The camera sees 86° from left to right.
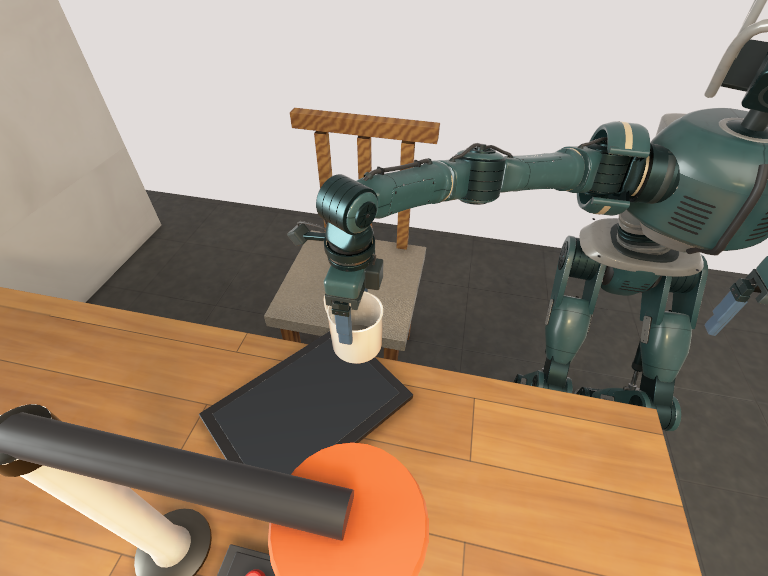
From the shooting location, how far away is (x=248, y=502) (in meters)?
0.309

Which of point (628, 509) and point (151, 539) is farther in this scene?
point (628, 509)

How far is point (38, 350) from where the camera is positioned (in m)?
0.899

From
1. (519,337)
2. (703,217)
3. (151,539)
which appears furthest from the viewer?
(519,337)

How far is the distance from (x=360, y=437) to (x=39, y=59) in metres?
1.964

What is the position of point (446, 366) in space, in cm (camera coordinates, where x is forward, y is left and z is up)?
(178.4, -27.1, -34.0)

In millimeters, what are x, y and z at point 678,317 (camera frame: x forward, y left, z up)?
(1119, -800, -80)

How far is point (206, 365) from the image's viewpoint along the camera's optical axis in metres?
0.878

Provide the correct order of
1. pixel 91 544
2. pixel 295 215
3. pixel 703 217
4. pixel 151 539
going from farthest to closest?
pixel 295 215, pixel 703 217, pixel 91 544, pixel 151 539

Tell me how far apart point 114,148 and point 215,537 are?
6.746 ft

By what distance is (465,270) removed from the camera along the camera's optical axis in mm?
2213

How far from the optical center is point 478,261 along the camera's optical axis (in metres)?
2.266

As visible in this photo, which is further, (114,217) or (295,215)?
(295,215)

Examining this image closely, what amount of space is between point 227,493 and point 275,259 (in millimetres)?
2025

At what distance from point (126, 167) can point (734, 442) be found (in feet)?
9.767

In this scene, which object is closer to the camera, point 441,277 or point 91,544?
point 91,544

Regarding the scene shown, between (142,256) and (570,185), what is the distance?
87.92 inches

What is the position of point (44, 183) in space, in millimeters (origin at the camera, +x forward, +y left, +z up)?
(1721, 1418, 437)

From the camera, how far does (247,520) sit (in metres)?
0.671

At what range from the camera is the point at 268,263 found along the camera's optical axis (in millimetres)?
2231

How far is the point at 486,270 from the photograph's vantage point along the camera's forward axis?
221.6 cm

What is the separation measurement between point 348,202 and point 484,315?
5.304 ft

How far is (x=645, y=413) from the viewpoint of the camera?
814mm
